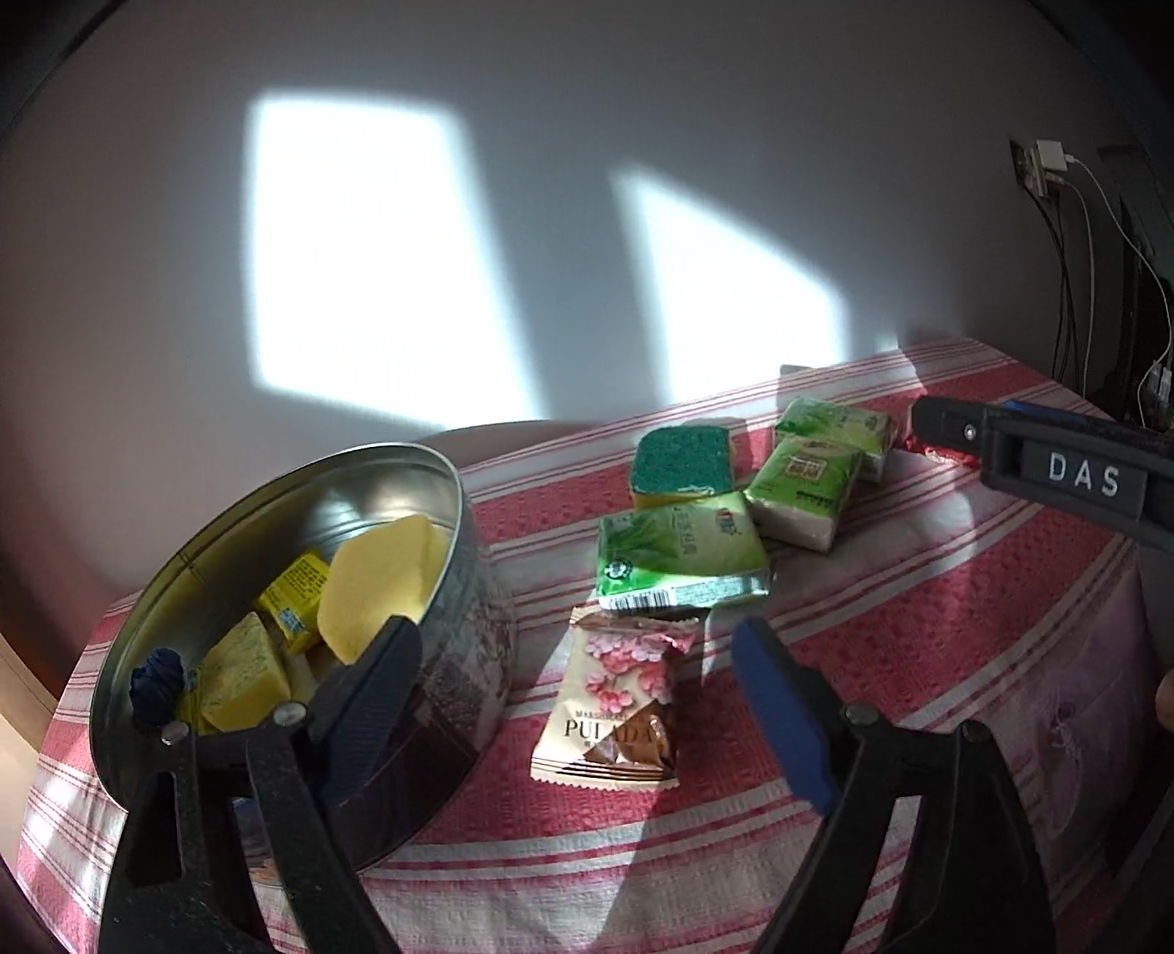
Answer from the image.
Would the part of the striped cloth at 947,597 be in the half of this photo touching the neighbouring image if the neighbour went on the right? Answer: Yes.
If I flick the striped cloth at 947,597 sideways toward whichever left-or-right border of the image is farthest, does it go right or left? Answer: Left.
